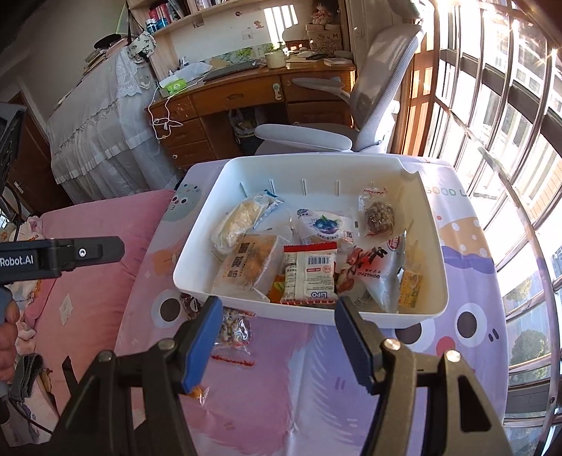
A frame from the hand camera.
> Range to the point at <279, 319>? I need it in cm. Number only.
28.2
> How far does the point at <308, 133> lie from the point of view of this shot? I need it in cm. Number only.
49.8
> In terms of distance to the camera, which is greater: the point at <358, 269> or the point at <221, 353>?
point at <221, 353>
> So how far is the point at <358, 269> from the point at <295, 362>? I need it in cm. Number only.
14.1
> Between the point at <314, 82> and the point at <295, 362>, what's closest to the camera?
point at <295, 362>
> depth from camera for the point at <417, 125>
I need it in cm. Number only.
68.1
